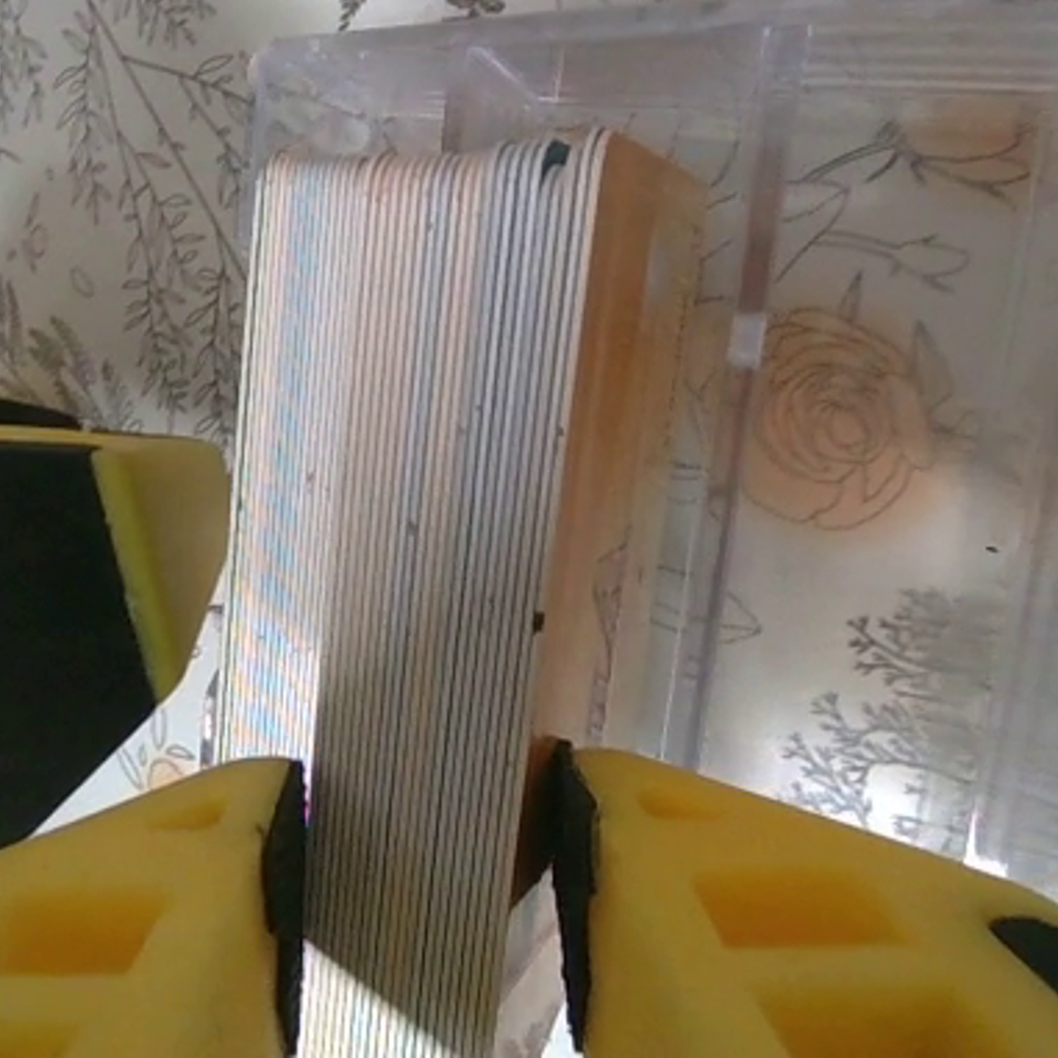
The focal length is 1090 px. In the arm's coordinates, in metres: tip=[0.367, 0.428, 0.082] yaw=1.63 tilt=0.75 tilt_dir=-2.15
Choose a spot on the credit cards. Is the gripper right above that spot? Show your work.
Credit cards: pixel (409, 531)
Spot straight below the gripper: (430, 803)
Gap right in the picture ≈ -0.002 m
Gap up in the picture ≈ 0.024 m
Picture right, in the arm's axes = (cos(yaw), sin(yaw)) = (cos(1.63), sin(1.63)) = (-0.059, 0.998)
Picture up, in the arm's axes = (-sin(yaw), cos(yaw)) = (-0.998, -0.059)
Move = gap right × picture right + gap up × picture up = -0.002 × (-0.059, 0.998) + 0.024 × (-0.998, -0.059) = (-0.024, -0.003) m
Target = tip + move = (0.367, 0.428) + (-0.024, -0.003) = (0.343, 0.425) m
Length of the move = √((-0.024)² + (-0.003)²) = 0.024 m
Lined up (within 0.02 m)? 0.024 ≥ 0.02, so no
